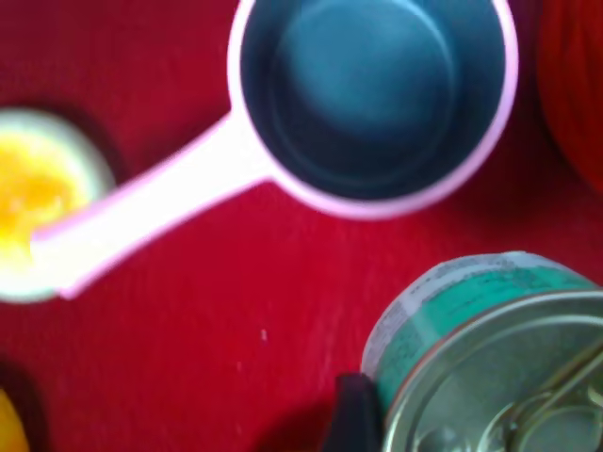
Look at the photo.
Estimate depth: the saucepan at (372, 93).
(a) 215 millimeters (b) 387 millimeters
a
Is the distance from the camera to the point at (344, 355) greater than the distance to the can at (485, 362)?
(a) Yes (b) No
a
Camera-to-point at (433, 107) range?
(a) 144 millimeters (b) 314 millimeters (c) 212 millimeters (d) 97 millimeters
c
What's the distance to the point at (122, 371) from the camera position?
(a) 68 millimeters (b) 127 millimeters (c) 234 millimeters
c
Could you estimate how far the point at (307, 273) is from the camera?
(a) 403 millimeters (b) 1283 millimeters (c) 226 millimeters (d) 720 millimeters
c
Distance, the can at (485, 362) to the saucepan at (372, 93)?
(a) 542 millimeters (b) 1055 millimeters (c) 143 millimeters (d) 279 millimeters
c
If I'm looking through this camera, how far away is the point at (230, 334)?
(a) 108 millimeters (b) 230 millimeters (c) 157 millimeters
b
Depth reading at the point at (335, 347)?
(a) 483 millimeters (b) 2152 millimeters (c) 229 millimeters (d) 1019 millimeters
c
